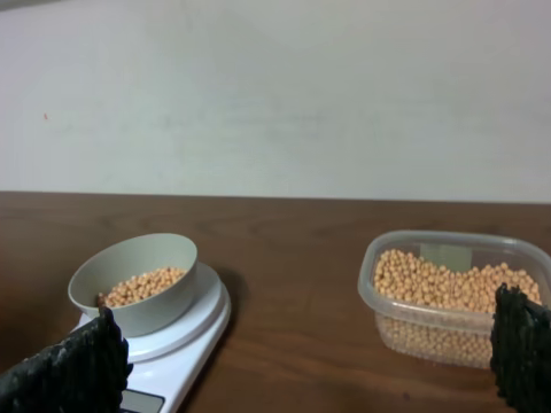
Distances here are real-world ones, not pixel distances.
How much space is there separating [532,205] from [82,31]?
76.7cm

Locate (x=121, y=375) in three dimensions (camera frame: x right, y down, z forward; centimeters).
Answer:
(-4.2, 4.6, 10.2)

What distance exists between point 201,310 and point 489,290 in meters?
0.268

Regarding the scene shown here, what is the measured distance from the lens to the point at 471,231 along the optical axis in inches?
19.00

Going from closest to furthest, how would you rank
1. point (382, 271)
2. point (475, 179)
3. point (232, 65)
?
point (382, 271) < point (475, 179) < point (232, 65)

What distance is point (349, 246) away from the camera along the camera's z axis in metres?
0.492

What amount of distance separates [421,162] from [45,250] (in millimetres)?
604

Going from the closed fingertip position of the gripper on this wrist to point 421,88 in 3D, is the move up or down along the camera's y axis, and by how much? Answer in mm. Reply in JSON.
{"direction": "up", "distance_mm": 198}

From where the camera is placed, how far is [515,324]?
7.9cm

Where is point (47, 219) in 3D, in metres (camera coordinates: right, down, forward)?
(-0.423, 0.025, 0.714)

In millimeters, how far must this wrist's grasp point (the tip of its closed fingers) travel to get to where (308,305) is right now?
320

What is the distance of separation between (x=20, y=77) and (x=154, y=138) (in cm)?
29.5

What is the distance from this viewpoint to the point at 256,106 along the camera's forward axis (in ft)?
1.948

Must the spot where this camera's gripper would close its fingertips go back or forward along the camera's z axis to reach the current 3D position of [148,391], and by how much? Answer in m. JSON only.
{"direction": "forward", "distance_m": 0.216}

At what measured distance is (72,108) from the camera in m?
0.719

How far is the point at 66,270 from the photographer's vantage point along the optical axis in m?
0.544

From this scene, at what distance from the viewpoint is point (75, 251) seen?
0.589 m

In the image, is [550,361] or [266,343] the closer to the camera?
[550,361]

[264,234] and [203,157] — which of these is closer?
[264,234]

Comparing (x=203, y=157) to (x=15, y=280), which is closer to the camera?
(x=15, y=280)

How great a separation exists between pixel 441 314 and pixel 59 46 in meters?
0.736

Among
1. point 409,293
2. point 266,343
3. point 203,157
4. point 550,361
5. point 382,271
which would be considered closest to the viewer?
point 550,361

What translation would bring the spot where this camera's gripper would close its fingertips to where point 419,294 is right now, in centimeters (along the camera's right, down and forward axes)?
(12.1, 4.3, 22.4)

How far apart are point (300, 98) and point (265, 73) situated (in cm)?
6.4

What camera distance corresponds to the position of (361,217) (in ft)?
1.828

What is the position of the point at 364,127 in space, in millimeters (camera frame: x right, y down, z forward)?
(135, -118, 554)

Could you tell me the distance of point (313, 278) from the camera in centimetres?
44.4
